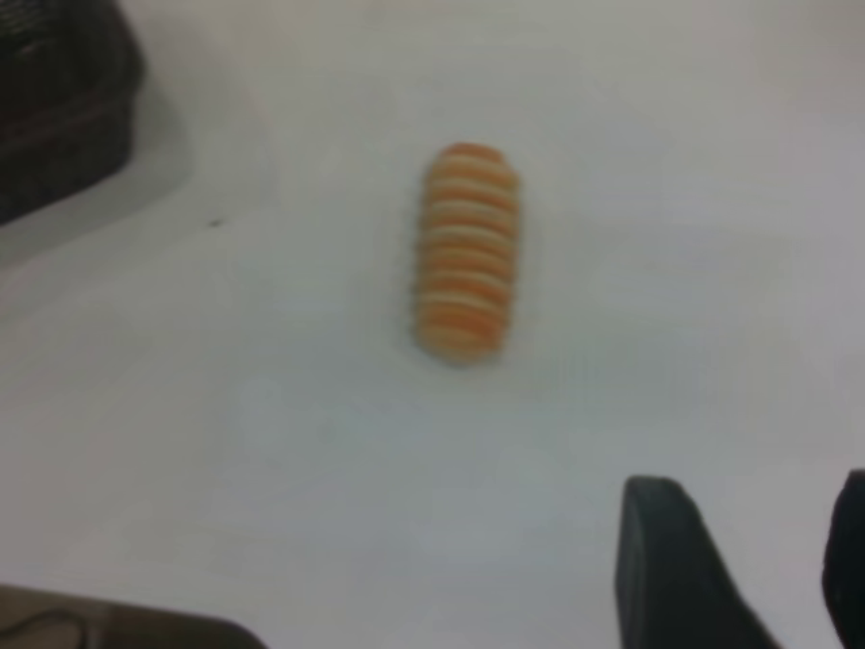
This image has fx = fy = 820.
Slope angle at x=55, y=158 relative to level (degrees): 76
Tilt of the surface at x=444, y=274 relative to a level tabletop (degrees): 17
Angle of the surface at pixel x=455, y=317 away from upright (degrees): 73
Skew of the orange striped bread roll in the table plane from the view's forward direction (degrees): 9
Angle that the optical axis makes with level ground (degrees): 62
